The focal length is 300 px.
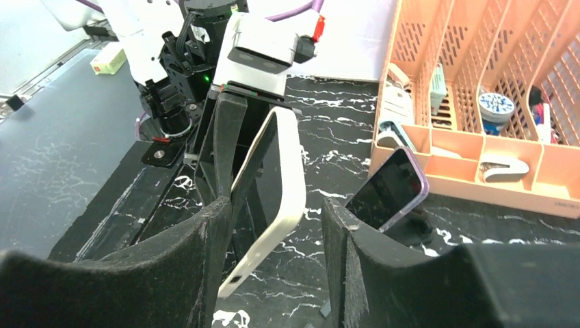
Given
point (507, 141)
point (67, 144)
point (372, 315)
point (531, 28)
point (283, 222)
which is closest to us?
point (372, 315)

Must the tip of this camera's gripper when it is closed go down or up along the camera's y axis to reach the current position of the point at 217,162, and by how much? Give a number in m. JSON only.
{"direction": "up", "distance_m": 0.021}

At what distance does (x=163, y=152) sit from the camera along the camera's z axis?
0.594m

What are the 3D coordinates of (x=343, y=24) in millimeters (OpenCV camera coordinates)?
(119, -324, 671)

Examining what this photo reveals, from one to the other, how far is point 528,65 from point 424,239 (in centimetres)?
37.8

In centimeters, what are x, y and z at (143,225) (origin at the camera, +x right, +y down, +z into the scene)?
(-24.7, 9.7, 49.4)

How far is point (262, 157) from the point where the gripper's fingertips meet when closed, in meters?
0.038

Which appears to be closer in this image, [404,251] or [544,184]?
[404,251]

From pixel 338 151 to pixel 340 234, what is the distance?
491 millimetres

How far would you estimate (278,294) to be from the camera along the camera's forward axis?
40.9 centimetres

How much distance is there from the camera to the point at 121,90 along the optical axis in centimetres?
75.6

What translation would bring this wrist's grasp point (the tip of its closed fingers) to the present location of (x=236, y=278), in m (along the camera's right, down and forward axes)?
(-0.027, 0.056, 0.046)

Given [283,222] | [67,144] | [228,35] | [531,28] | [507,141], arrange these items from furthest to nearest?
[67,144] → [531,28] → [507,141] → [228,35] → [283,222]

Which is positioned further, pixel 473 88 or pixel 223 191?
pixel 473 88

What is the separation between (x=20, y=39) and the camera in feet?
2.642

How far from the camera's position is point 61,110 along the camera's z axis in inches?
28.22

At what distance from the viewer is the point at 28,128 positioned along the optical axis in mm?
680

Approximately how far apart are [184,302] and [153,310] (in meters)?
0.018

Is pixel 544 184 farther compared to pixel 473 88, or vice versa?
pixel 473 88

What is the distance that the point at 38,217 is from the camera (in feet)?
1.686

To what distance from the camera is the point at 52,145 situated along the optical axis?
2.091 ft

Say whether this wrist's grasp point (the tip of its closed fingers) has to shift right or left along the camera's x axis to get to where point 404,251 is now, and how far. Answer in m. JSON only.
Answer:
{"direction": "right", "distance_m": 0.037}

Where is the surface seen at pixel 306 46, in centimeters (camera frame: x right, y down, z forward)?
(1.1, -8.6, 21.1)

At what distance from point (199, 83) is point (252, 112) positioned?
0.127 metres

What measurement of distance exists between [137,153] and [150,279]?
61.7cm

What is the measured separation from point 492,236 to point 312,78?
505 millimetres

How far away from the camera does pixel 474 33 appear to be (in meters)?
0.582
